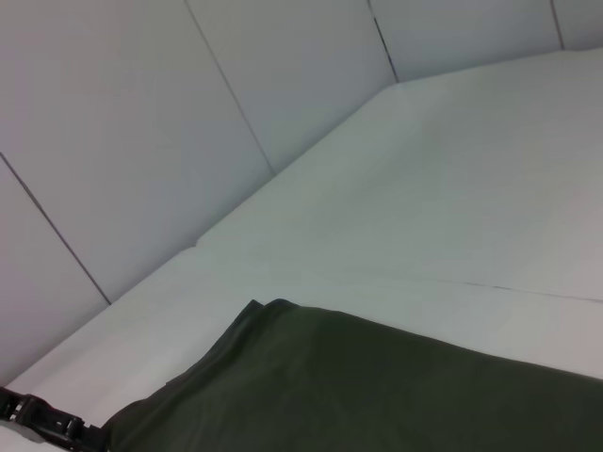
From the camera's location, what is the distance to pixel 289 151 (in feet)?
3.643

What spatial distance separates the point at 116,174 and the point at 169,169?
89 mm

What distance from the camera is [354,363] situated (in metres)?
0.512

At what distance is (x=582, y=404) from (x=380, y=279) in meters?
0.268

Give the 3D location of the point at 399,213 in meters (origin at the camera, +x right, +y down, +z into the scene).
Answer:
(0.117, -0.019, 0.725)

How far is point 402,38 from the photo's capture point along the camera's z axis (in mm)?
1155

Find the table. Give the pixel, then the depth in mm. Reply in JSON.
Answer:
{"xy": [452, 188], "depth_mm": 717}

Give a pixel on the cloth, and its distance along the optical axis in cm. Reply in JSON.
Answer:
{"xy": [358, 386], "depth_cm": 48.6}

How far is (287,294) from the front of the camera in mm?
678

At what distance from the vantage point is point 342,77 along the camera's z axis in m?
1.163

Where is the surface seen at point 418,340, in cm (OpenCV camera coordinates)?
(9.8, 9.8, 49.9)

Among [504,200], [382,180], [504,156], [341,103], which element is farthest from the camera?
[341,103]

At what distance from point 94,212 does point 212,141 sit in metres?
0.235

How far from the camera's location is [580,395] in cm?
37.8

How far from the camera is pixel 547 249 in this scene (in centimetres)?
53.0

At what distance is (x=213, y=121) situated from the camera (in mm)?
1003

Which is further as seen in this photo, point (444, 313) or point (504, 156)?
point (504, 156)

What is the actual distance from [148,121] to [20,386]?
1.443ft

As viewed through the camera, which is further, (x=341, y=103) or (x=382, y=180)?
(x=341, y=103)
